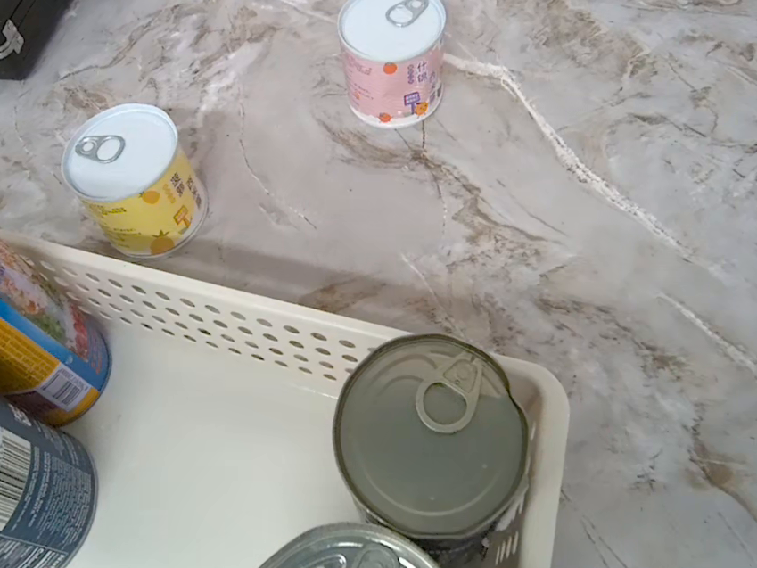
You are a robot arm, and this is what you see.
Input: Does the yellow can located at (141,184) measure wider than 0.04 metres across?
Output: Yes.
